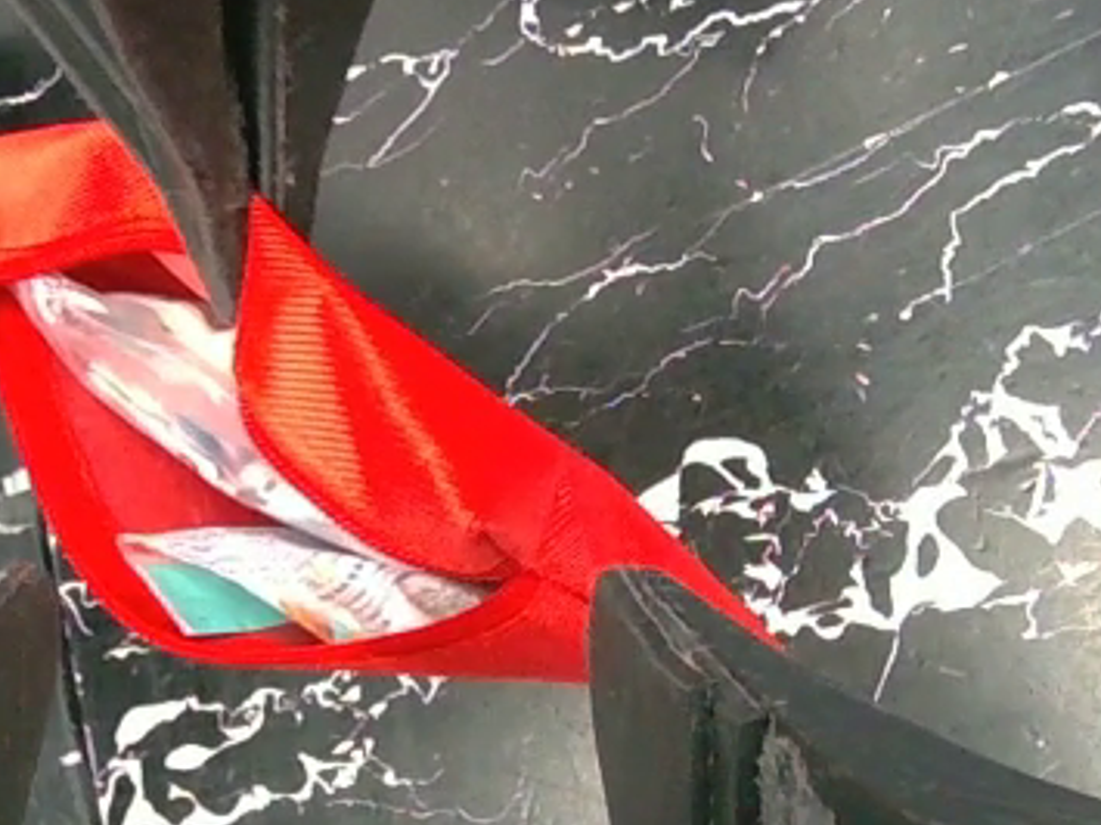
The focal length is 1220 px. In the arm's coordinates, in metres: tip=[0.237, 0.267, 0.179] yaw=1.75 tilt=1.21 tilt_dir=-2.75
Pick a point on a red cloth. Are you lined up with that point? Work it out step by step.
Red cloth: pixel (389, 435)
Spot straight below the gripper: (480, 626)
Offset right in the image ≈ -0.004 m
Offset up in the image ≈ 0.025 m
Image right, in the arm's axes = (cos(yaw), sin(yaw)) = (cos(1.75), sin(1.75)) = (-0.178, 0.984)
Image up, in the arm's axes = (-sin(yaw), cos(yaw)) = (-0.984, -0.178)
Move = offset right × image right + offset up × image up = -0.004 × (-0.178, 0.984) + 0.025 × (-0.984, -0.178) = (-0.024, -0.008) m
Target = tip + move = (0.237, 0.267) + (-0.024, -0.008) = (0.213, 0.259) m
Distance to move = √((-0.024)² + (-0.008)²) = 0.025 m
Lined up (within 0.02 m)? 0.025 ≥ 0.02, so no
